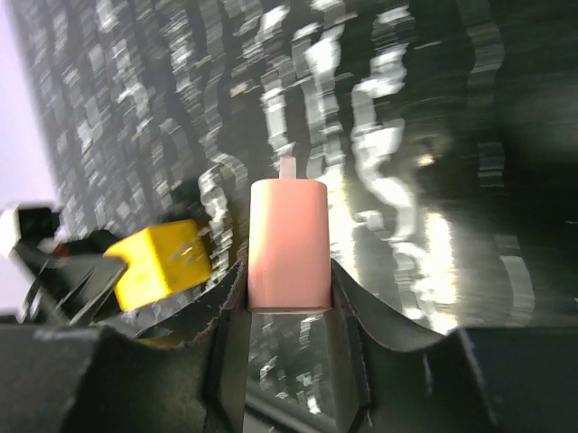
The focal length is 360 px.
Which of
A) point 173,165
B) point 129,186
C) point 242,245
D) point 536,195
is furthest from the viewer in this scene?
point 129,186

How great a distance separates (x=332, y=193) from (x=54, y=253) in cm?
31.2

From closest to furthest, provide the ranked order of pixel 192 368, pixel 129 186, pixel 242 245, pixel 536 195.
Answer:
1. pixel 192 368
2. pixel 536 195
3. pixel 242 245
4. pixel 129 186

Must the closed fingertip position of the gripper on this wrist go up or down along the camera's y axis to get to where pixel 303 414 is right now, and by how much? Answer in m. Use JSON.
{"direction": "down", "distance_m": 0.143}

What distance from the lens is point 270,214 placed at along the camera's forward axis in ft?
0.377

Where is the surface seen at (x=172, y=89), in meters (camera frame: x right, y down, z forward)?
(-0.109, -0.118, 0.317)

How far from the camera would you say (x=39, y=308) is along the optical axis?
0.322 metres

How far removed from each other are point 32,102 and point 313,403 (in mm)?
724

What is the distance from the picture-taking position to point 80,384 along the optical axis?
36 mm

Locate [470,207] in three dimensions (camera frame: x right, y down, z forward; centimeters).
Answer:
(8.3, -0.6, 16.5)

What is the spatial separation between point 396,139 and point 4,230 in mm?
403

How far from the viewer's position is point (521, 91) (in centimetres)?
14.1

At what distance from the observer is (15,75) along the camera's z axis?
67.0cm

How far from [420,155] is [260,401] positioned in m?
0.281

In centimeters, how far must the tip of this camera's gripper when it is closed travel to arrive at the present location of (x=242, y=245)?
15.2

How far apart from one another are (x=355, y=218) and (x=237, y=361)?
12.6cm

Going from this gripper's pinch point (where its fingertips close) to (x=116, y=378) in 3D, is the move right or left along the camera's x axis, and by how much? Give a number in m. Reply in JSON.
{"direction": "left", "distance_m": 0.020}

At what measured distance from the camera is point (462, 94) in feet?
0.512

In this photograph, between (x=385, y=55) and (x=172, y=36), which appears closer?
(x=385, y=55)

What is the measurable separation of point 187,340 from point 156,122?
327mm

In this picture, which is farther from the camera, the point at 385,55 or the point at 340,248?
the point at 340,248

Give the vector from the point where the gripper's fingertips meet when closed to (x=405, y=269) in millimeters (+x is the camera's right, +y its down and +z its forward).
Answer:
(64, 8, 47)

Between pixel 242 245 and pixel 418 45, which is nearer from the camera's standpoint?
pixel 418 45

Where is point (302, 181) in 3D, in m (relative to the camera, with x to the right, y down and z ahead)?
(0.004, -0.013, 0.121)

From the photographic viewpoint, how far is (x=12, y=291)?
677 millimetres

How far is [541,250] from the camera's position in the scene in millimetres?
149

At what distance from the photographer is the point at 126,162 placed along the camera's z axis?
419 millimetres
